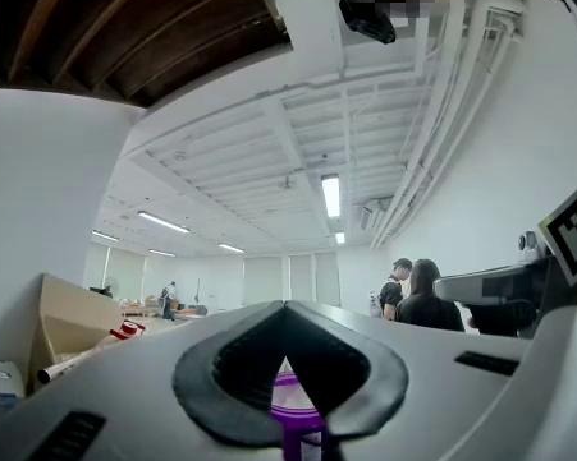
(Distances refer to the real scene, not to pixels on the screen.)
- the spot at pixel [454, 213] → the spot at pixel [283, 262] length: 3.74 m.
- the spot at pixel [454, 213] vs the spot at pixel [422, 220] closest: The spot at pixel [454, 213].
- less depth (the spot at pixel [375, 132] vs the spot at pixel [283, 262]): The spot at pixel [375, 132].
